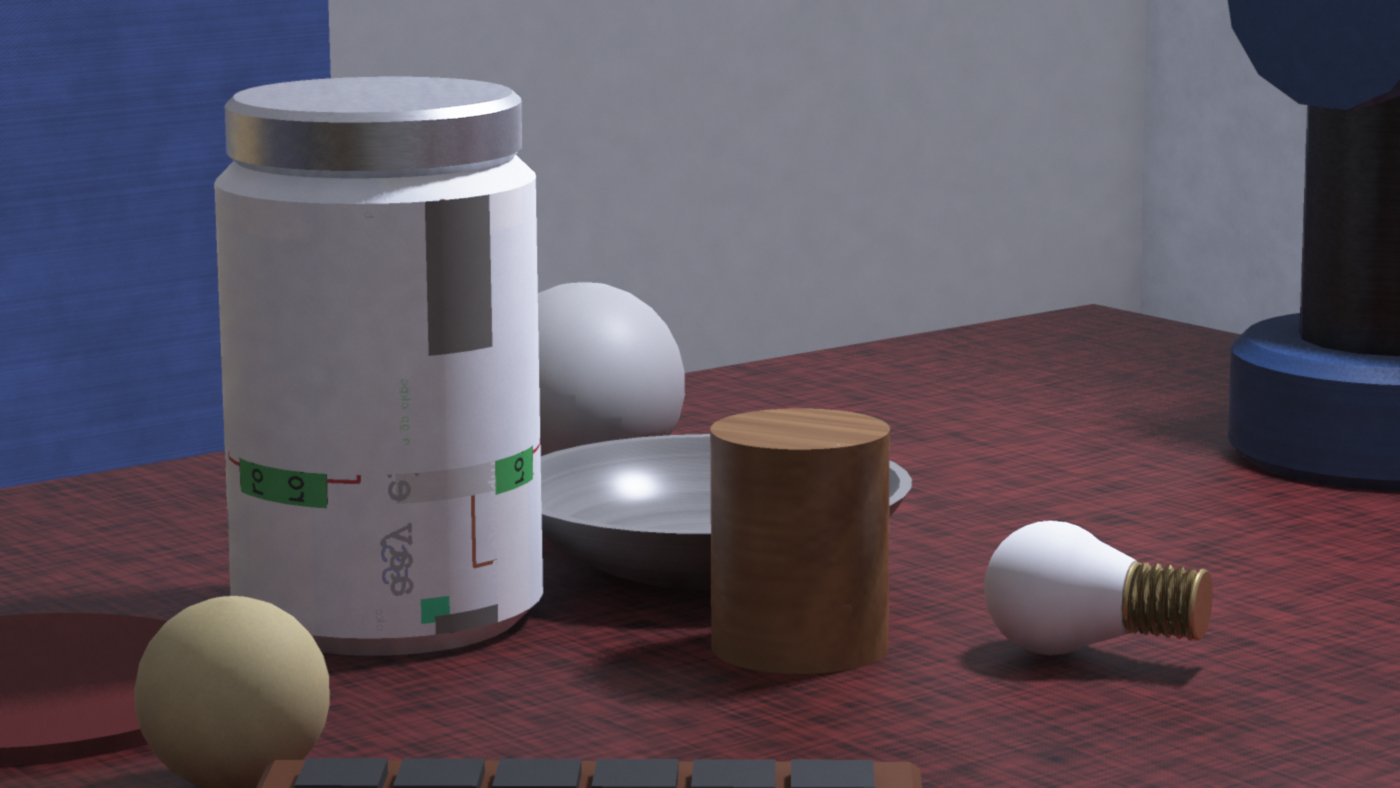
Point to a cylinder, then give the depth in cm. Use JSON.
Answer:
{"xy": [800, 540], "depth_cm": 74.7}

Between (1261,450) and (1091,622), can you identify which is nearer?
(1091,622)

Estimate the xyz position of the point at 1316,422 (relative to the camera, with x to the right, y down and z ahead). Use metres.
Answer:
(0.172, 0.008, 0.917)

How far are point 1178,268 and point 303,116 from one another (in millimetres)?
4325

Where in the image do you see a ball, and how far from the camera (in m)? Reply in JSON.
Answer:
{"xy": [231, 691], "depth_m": 0.657}

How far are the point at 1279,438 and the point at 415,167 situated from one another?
29.9 centimetres

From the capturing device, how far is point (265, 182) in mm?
751

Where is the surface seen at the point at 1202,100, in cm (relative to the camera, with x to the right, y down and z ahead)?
(74.7, -43.6, 489.7)

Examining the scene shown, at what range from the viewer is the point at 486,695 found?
740 millimetres

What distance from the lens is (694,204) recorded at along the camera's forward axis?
180.39 inches

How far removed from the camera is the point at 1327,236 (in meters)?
0.928

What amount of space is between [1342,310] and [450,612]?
29.8 cm

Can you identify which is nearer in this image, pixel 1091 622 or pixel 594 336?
pixel 1091 622

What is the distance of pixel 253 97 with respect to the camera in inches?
30.22

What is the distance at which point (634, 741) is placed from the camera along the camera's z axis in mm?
708

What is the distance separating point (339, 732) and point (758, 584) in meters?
0.103

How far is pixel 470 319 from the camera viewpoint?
75.5 centimetres

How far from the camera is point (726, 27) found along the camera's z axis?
179.48 inches

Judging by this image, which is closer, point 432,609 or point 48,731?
point 48,731
